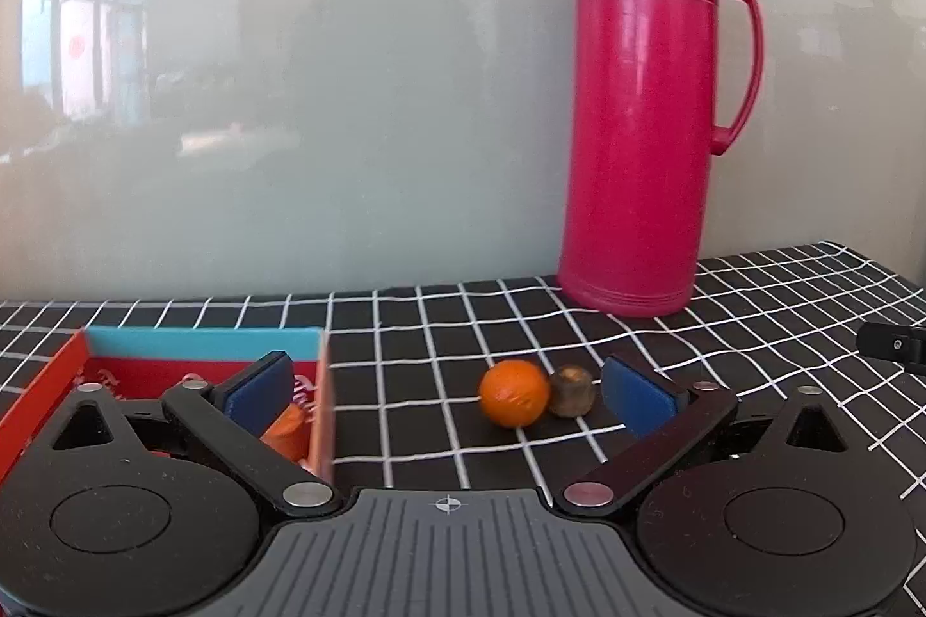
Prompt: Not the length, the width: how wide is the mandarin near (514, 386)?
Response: I'd say 4.0cm.

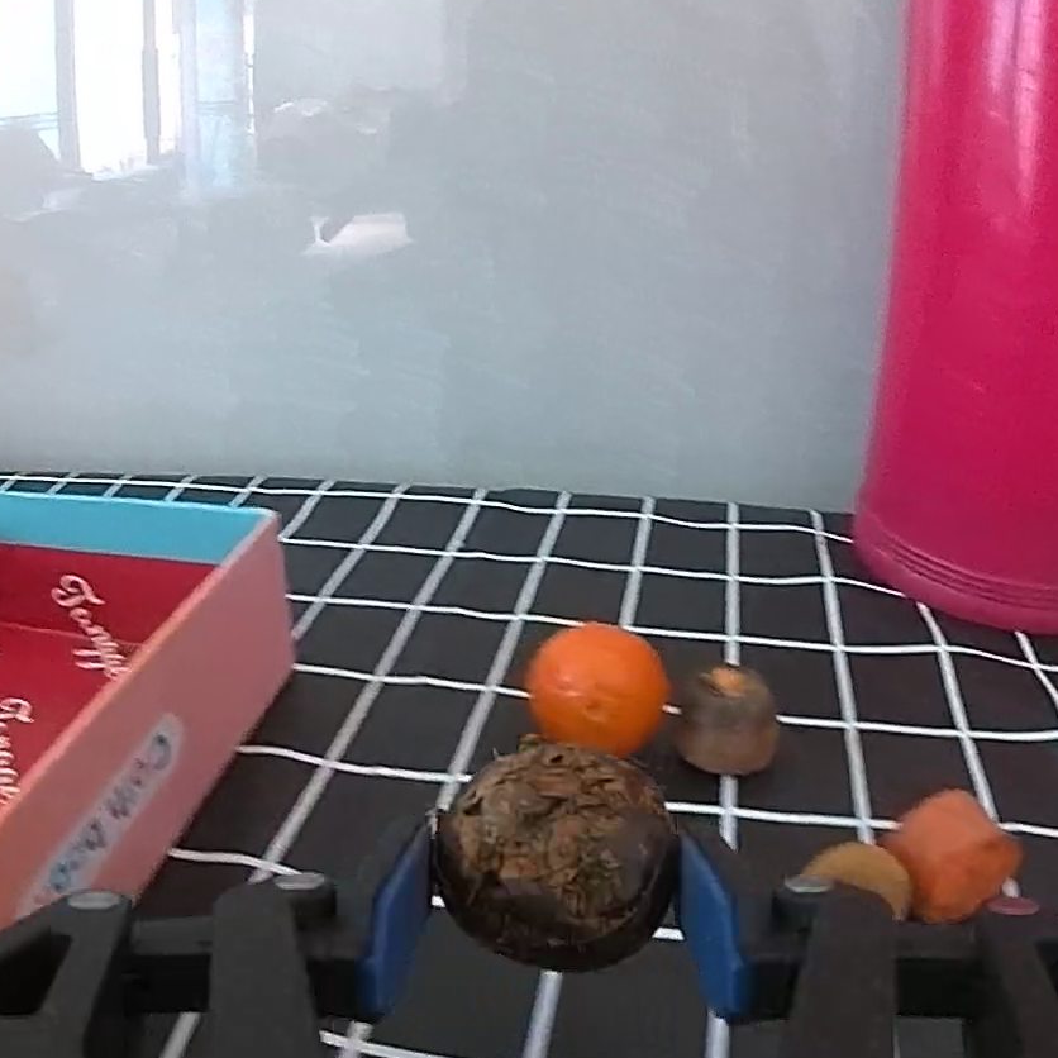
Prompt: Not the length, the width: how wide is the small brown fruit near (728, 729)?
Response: I'd say 2.8cm.

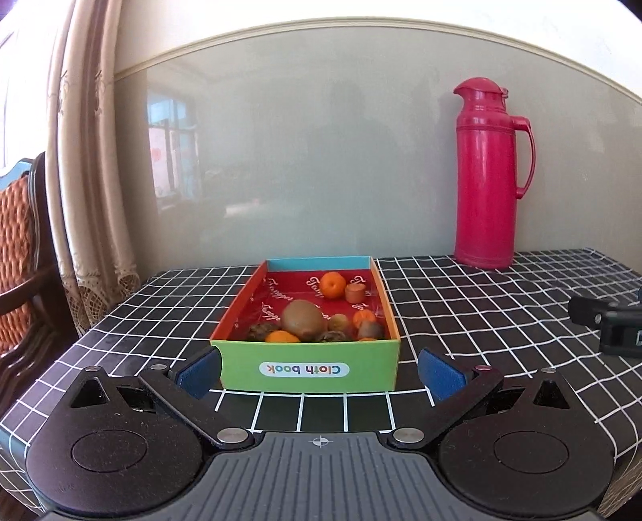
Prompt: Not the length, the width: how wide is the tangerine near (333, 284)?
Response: I'd say 3.9cm.

